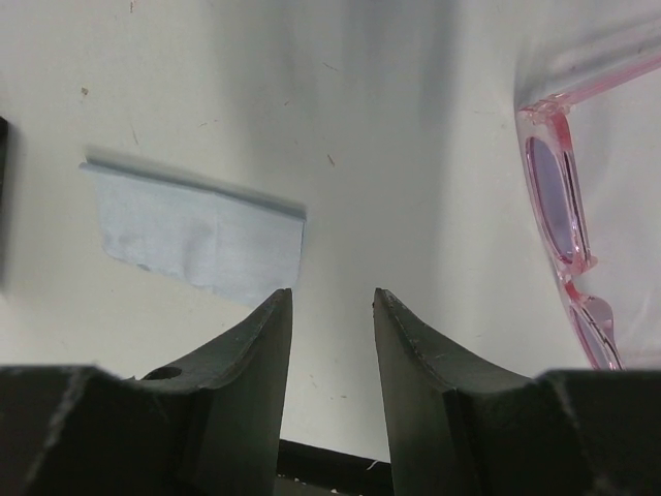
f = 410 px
What distance separates the point at [206, 360] from the camera? Measure in millimeters. Roughly is fine.
83 mm
Okay, the point at [276, 393] versus the point at [101, 357]: which one's closer to the camera?
The point at [276, 393]
Not the pixel distance, the real one: how far is the point at [101, 357] from the point at [539, 141]? Measure in millimeters. Roughly is fine.
342 mm
